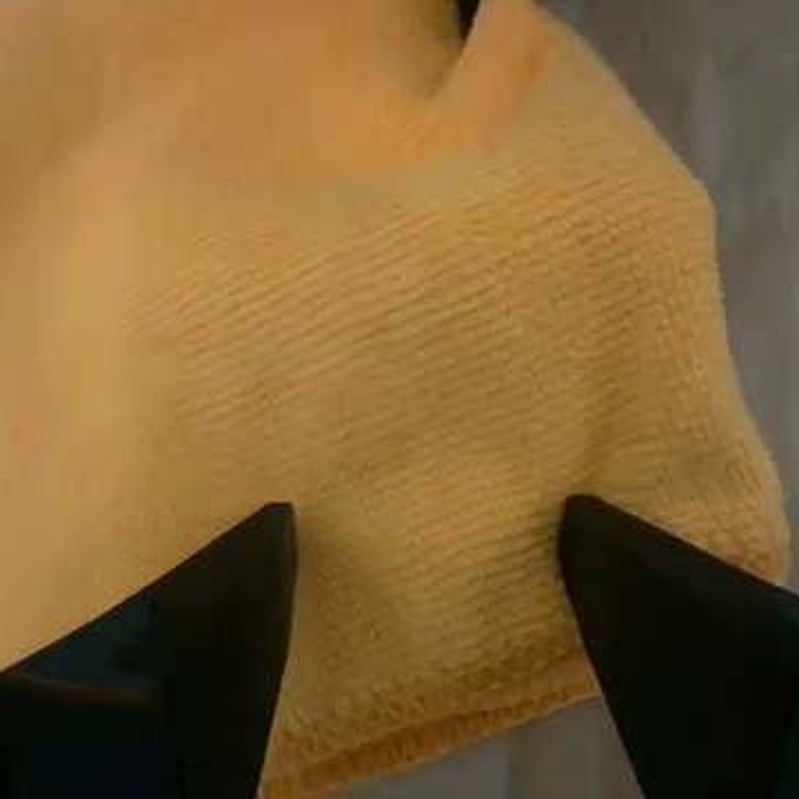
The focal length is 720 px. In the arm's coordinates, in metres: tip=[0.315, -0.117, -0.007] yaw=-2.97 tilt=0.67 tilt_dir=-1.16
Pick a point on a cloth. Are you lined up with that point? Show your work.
Cloth: at (123, 267)
Going straight down, the gripper lands at: (425, 531)
Offset right in the image ≈ -0.052 m
Offset up in the image ≈ 0.047 m
Image right, in the arm's axes = (cos(yaw), sin(yaw)) = (cos(-2.97), sin(-2.97)) = (-0.985, -0.171)
Image up, in the arm's axes = (-sin(yaw), cos(yaw)) = (0.171, -0.985)
Move = offset right × image right + offset up × image up = -0.052 × (-0.985, -0.171) + 0.047 × (0.171, -0.985) = (0.059, -0.037) m
New position = tip + move = (0.315, -0.117) + (0.059, -0.037) = (0.374, -0.154) m
Distance to move = √(0.059² + (-0.037)²) = 0.070 m
Lined up (within 0.02 m)? 0.070 ≥ 0.02, so no
